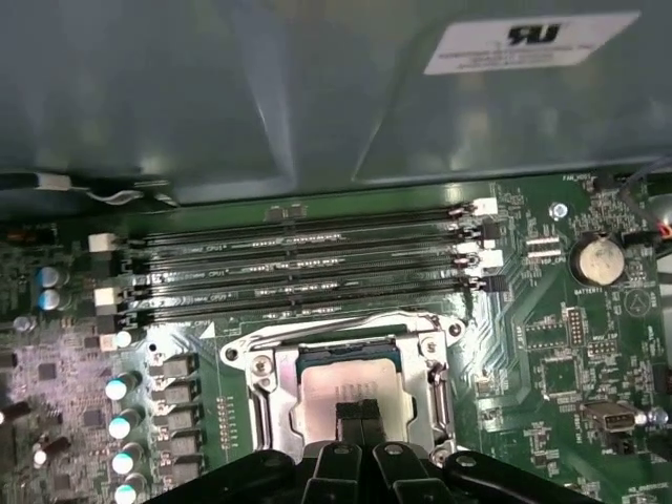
**Question:** From the camera, how far is the green motherboard @ [546, 348]?
**Answer:** 18.0 cm

**Question:** How much farther away does the spot at [614, 185] sit than the spot at [296, 177]?
**Answer:** 3.1 cm

**Question:** Checking: how far is the cpu @ [327, 383] from my camera right now?
**Answer:** 16.6 cm

